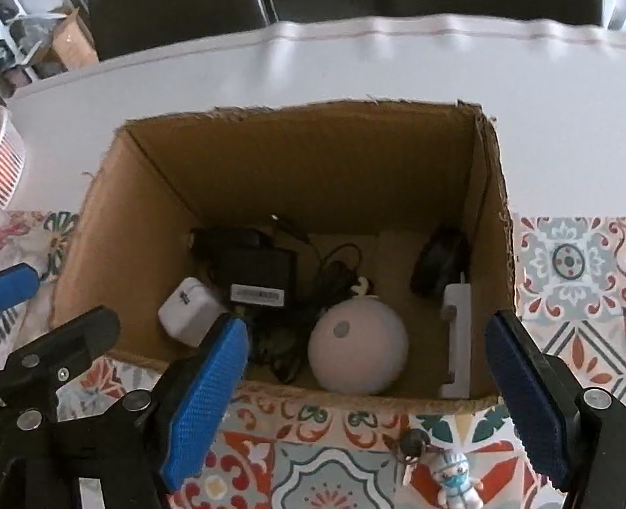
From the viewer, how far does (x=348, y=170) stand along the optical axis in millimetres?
256

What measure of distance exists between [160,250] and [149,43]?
48.9 cm

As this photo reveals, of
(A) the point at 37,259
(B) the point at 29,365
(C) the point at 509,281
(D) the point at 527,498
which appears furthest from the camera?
(A) the point at 37,259

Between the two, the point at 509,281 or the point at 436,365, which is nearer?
the point at 509,281

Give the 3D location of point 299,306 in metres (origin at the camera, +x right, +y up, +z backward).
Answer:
(-0.011, -0.039, -0.305)

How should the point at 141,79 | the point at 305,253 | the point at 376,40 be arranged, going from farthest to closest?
the point at 141,79 → the point at 376,40 → the point at 305,253

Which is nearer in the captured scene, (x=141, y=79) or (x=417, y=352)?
(x=417, y=352)

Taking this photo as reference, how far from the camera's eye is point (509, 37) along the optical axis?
1.327 feet

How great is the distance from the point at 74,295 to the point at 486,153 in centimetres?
24.5

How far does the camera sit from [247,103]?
0.45m

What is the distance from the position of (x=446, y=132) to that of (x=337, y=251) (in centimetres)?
14.8

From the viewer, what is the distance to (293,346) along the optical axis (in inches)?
11.79

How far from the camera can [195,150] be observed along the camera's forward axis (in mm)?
261

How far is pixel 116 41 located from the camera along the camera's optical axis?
0.60m

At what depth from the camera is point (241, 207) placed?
32.1cm

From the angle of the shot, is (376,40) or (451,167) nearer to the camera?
(451,167)

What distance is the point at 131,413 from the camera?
78 millimetres

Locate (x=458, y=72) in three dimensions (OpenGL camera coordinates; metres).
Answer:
(0.159, 0.201, -0.397)

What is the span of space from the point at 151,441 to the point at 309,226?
26.6 cm

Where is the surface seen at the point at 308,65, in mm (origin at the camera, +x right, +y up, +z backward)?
(-10, 226, -452)

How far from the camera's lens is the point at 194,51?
52.4 centimetres

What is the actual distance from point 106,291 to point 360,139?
0.19 m

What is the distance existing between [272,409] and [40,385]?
21.8cm
